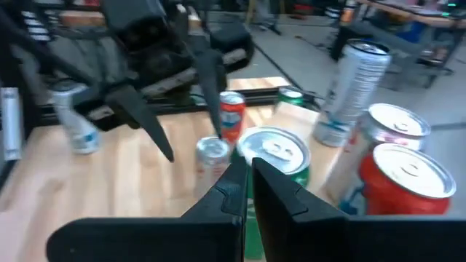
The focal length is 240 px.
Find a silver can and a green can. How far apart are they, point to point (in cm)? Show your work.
Silver can: pixel (81, 131), depth: about 47.3 cm
Green can: pixel (290, 95), depth: about 55.4 cm
Offset in the image plane: about 44.6 cm
Depth offset = 55.4 - 47.3 = 8.1 cm
Distance = sqrt(offset in the image plane^2 + depth offset^2) = sqrt(44.6^2 + 8.1^2) = 45.3 cm
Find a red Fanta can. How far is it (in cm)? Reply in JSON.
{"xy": [231, 98], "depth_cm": 52.1}
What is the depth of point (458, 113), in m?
2.59
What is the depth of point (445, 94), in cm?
293.9
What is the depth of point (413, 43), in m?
2.88
